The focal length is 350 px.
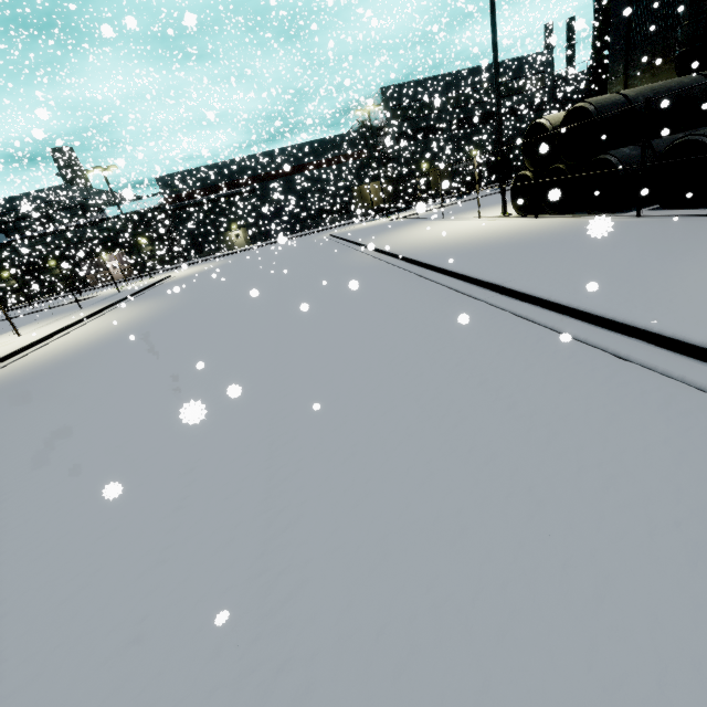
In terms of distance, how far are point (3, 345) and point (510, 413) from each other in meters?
21.1

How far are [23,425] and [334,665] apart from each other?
7982 mm

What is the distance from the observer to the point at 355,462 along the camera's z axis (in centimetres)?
373

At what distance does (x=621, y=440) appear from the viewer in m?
3.19

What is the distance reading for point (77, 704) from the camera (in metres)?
2.24

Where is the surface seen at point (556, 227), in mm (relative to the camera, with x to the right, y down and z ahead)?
(6621, -4132, 11547)

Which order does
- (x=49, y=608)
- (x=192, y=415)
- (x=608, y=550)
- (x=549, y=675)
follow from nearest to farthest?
(x=192, y=415)
(x=549, y=675)
(x=608, y=550)
(x=49, y=608)

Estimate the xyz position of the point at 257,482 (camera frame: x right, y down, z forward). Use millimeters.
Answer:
(-1021, 1375, 3777)

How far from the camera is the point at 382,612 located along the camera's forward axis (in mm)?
2318

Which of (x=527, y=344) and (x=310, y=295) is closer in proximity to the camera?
(x=527, y=344)

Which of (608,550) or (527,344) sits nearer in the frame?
(608,550)

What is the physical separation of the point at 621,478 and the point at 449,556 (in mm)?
1553

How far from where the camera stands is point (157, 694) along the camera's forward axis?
2188mm

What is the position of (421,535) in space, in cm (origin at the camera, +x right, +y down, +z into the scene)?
(53, 143, 278)

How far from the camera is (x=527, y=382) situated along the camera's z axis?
4.31 m

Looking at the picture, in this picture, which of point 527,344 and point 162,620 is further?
point 527,344

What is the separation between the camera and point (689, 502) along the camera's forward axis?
2.53 metres

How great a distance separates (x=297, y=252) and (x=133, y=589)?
85.7 ft

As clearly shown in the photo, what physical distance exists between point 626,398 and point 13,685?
18.5 ft

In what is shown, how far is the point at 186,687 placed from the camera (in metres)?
2.18

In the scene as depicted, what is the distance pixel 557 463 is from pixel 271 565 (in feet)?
8.45

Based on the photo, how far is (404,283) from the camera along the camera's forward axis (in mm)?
10383

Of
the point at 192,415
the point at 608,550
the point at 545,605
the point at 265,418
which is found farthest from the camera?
the point at 265,418
